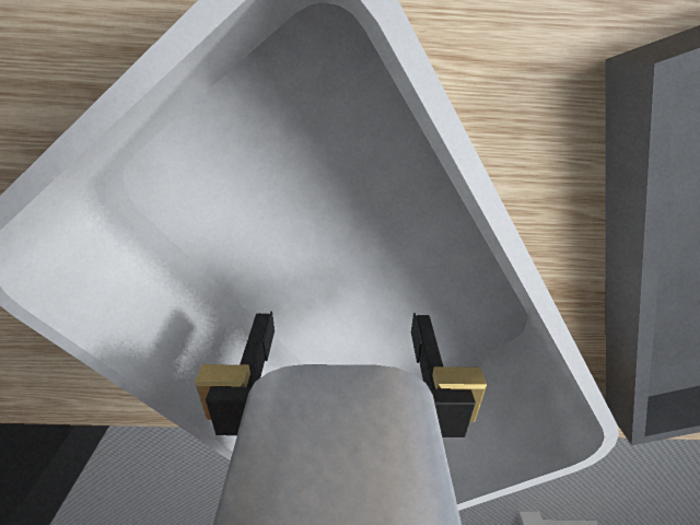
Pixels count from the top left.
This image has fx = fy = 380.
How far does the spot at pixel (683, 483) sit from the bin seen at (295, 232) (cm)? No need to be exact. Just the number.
254
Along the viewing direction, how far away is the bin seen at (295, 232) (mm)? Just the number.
200
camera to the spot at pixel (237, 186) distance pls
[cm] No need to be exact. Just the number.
19
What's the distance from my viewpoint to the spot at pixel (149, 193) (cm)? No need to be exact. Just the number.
19
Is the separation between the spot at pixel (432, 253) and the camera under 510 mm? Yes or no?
Yes
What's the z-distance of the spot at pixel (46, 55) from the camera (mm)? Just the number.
159
